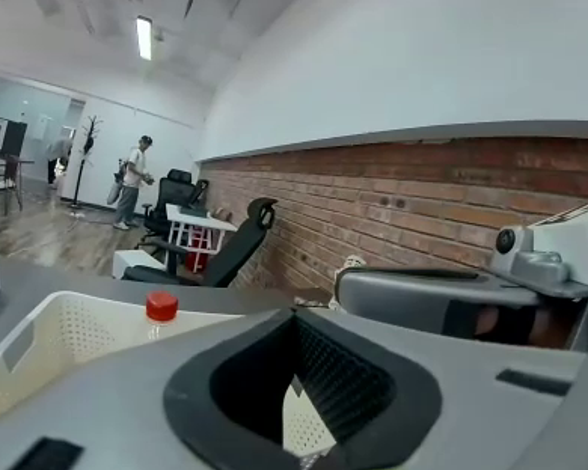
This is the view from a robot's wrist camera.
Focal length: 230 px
- the depth at the point at [159, 289] (metres)?
- 0.64 m
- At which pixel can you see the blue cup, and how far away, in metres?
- blue cup not visible
- Can you tell if the bottle is more than 0.3 m away from the camera? Return a boolean.
- false
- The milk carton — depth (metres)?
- no milk carton in this image
